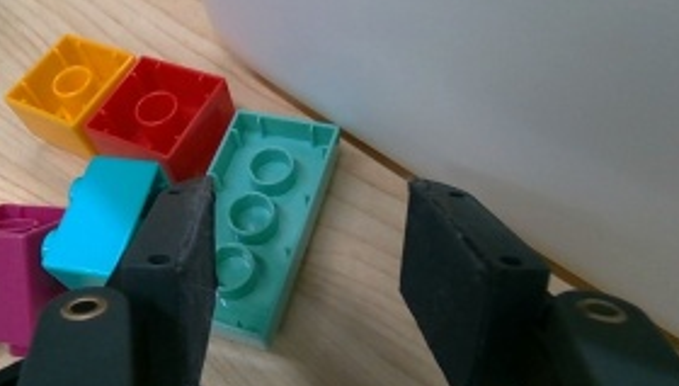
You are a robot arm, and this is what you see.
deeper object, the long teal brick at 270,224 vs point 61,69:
point 61,69
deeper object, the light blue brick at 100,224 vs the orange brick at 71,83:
orange brick
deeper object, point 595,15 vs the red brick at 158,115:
red brick at 158,115
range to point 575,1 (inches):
3
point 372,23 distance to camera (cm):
11
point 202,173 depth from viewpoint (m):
0.15
